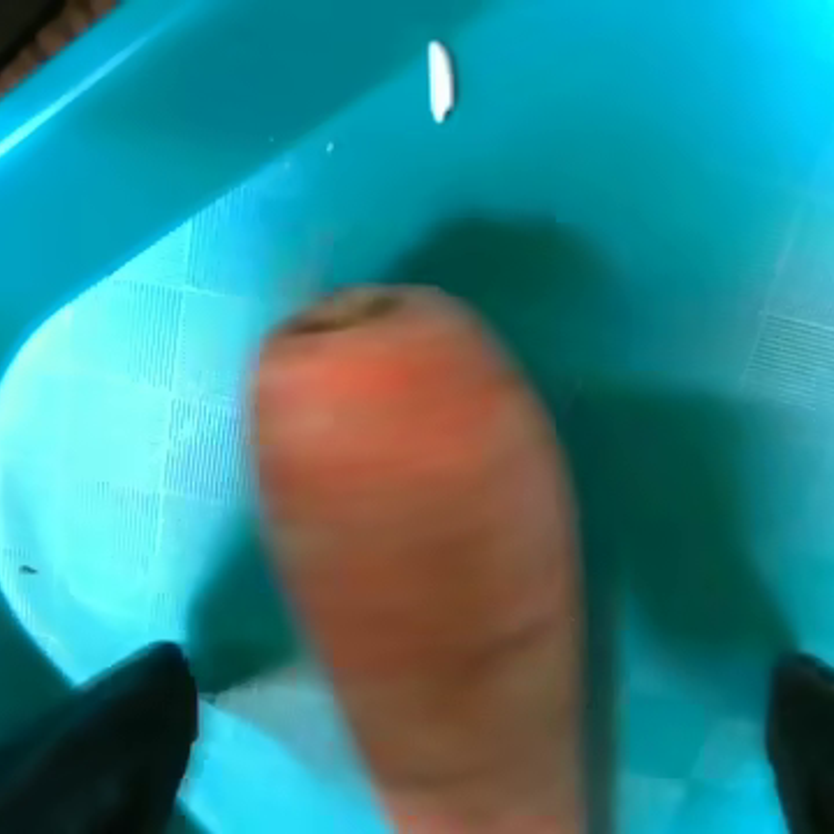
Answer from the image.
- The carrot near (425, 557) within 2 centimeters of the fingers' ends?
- No.
